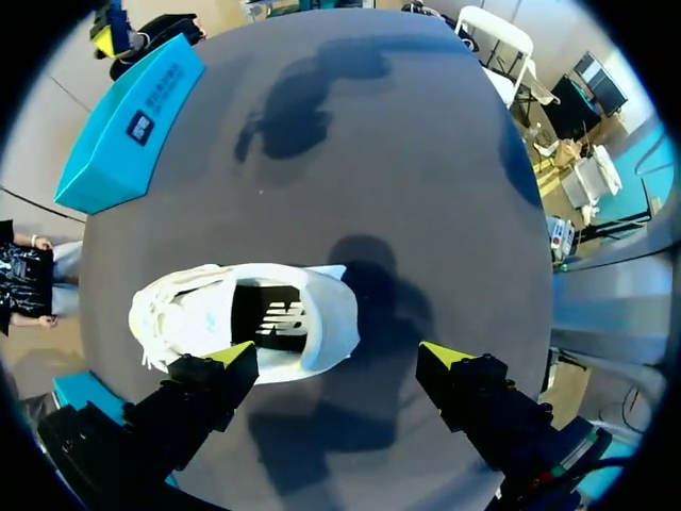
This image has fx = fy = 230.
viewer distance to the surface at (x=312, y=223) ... 24.2 centimetres.
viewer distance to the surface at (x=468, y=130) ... 24.9 centimetres.
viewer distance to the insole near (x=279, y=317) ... 18.6 centimetres.
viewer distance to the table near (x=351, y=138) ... 25.6 centimetres.
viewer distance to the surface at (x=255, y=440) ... 20.7 centimetres.
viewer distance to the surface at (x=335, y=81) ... 27.6 centimetres.
